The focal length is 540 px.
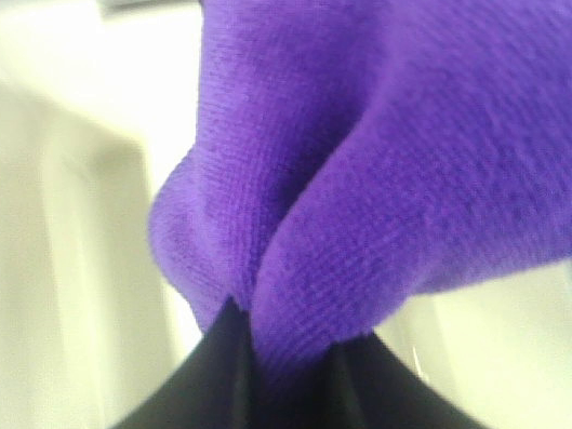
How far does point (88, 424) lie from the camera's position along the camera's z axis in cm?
37.2

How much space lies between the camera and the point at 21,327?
14.25 inches

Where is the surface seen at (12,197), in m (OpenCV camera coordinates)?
(-0.181, -0.012, 0.357)

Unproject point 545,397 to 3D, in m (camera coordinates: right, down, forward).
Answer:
(0.182, 0.128, 0.396)

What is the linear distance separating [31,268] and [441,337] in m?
0.289

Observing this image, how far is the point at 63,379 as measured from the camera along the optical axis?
0.373m

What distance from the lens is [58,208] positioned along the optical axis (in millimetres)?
384

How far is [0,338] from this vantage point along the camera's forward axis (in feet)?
1.141

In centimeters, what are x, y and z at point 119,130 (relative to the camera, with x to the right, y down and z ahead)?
(-12.1, -6.1, 39.0)

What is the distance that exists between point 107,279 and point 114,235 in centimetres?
3.1

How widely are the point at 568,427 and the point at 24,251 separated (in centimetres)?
39.2

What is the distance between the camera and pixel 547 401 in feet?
1.296

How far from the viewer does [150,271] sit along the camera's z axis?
38.7cm

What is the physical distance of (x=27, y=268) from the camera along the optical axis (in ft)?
1.200

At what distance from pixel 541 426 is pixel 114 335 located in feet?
0.994

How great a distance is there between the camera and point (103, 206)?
0.386 metres

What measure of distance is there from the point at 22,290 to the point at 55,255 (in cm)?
3.1

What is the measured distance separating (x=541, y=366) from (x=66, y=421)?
0.328 m
